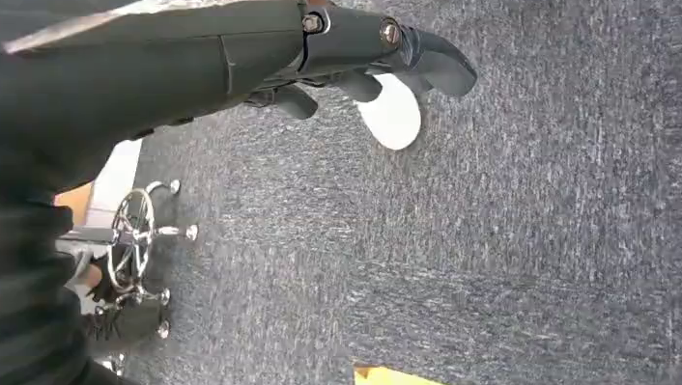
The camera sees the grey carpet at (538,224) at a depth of 0.571 metres.
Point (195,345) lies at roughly 1.086 metres from the camera.
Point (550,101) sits 0.593 metres from the camera.
